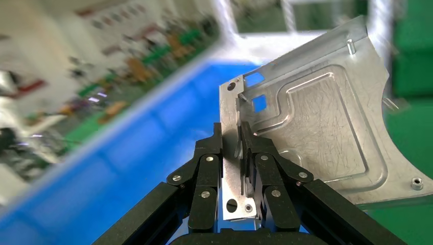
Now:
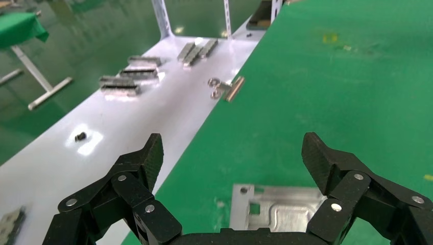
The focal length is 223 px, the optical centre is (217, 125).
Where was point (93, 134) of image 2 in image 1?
out of view
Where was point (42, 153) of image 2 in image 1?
out of view
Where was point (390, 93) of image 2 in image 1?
out of view
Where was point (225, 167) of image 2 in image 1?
out of view
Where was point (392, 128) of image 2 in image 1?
out of view
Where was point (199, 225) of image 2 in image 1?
out of view
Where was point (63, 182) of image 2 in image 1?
out of view
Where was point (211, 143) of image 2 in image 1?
out of view
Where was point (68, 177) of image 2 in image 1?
out of view
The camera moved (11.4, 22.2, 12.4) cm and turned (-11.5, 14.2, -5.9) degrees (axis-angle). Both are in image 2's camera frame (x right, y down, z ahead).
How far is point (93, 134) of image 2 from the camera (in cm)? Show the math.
Match in image 1: out of view, so can't triangulate
Estimated depth ≈ 57.1 cm
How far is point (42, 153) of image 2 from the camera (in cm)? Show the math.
Match in image 1: out of view, so can't triangulate
Estimated depth ≈ 54.8 cm
